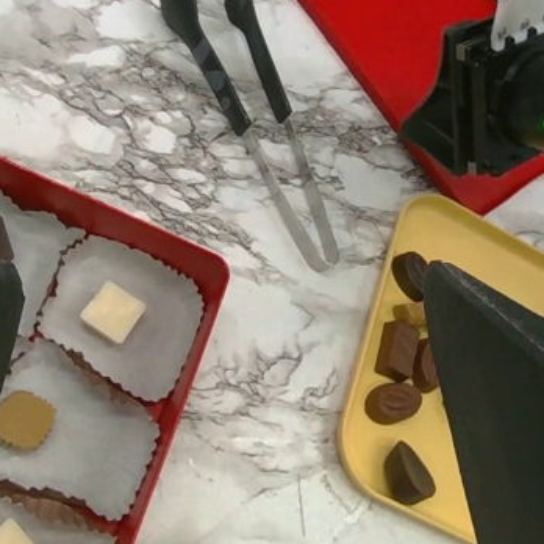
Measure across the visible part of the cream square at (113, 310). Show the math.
Physical size ≈ 2.7 cm
Endpoints: (98, 333), (127, 292)
Size in the image = √((127 - 98)² + (333 - 292)²) = 50 px
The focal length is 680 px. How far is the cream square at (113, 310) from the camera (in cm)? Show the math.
Distance = focal length × physical size / size in the image = 680 × 2.7 / 50 = 36.7 cm
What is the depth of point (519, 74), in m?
0.394
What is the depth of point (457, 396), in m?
0.126
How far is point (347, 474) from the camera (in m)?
0.393
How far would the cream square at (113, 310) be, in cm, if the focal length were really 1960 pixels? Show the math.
Distance = focal length × physical size / size in the image = 1960 × 2.7 / 50 = 105.8 cm
